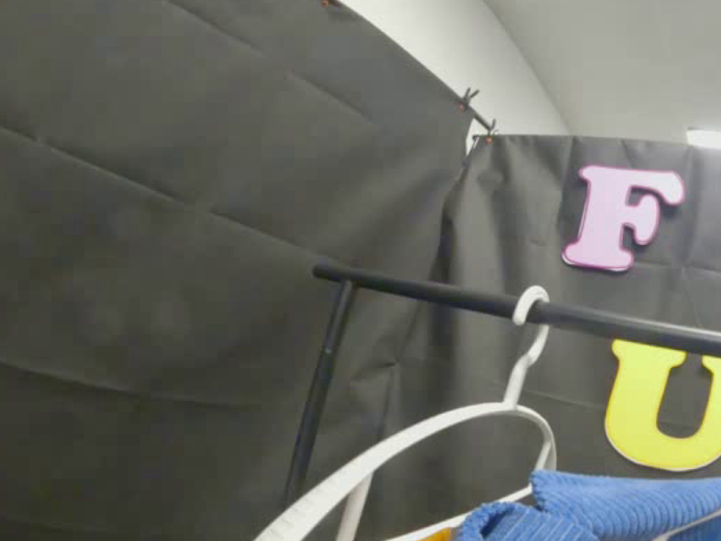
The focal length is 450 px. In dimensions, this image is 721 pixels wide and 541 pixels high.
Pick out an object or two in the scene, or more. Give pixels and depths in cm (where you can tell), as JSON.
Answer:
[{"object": "rail", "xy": [694, 335], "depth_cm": 21.6}, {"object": "empty hanger", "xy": [403, 471]}, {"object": "garment", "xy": [694, 526]}]

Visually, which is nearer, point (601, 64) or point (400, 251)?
point (400, 251)

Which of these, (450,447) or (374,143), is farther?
(374,143)

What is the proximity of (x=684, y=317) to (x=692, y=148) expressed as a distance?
58.6 cm

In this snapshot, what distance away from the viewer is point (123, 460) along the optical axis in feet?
2.263

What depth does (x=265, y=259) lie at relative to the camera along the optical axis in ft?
3.073

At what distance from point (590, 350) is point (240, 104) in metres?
1.004

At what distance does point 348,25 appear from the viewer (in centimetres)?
112.1

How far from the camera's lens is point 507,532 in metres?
0.102

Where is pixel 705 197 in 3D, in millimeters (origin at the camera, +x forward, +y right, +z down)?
(865, 861, -236)

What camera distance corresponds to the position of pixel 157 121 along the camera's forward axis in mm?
781

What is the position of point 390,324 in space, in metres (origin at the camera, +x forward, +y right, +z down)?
(1.078, 0.073, 0.150)

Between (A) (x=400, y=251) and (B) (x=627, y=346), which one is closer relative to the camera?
(B) (x=627, y=346)

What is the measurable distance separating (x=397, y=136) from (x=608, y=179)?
0.609 metres

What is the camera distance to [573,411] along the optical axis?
0.819 m

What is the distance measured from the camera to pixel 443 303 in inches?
14.33

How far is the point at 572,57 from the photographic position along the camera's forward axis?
7.076 feet

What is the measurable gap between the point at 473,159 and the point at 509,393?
117.9 cm
